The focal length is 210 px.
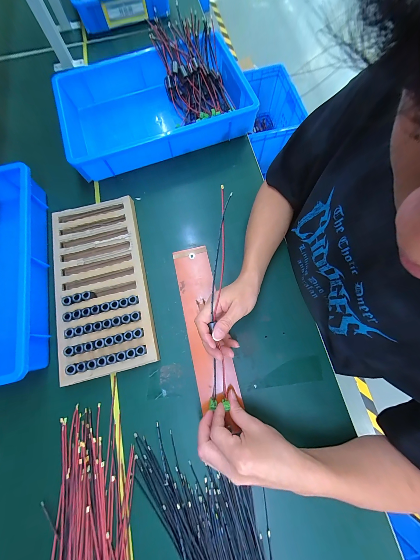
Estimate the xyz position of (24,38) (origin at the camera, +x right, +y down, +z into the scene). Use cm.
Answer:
(-47.0, -61.0, 54.0)

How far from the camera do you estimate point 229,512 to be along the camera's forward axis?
33.1 cm

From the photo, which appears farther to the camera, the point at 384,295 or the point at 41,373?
the point at 41,373

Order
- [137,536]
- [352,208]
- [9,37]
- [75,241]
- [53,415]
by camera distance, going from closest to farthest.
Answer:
[352,208], [137,536], [53,415], [75,241], [9,37]

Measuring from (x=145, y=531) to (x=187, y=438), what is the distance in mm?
140

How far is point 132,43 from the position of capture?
699 mm

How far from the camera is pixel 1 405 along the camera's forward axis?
1.358 feet

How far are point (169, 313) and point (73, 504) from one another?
1.093 feet

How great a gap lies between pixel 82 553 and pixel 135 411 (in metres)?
0.198

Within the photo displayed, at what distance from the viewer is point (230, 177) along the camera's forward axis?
1.734 ft

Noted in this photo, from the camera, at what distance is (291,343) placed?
0.409 m

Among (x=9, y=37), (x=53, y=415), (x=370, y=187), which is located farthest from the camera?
(x=9, y=37)

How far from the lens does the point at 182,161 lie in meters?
0.540

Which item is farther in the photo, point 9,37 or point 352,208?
point 9,37

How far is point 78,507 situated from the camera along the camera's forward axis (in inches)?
13.38

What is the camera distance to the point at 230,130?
511mm

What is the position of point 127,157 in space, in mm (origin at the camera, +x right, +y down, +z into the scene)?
(-183, -272, 474)

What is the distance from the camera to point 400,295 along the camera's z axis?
22.7 centimetres

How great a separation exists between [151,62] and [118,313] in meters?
0.630

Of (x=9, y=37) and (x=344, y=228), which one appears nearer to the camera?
(x=344, y=228)

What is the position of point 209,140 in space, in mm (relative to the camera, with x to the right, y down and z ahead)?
(-2, -335, 513)

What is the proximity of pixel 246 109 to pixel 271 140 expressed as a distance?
568 mm
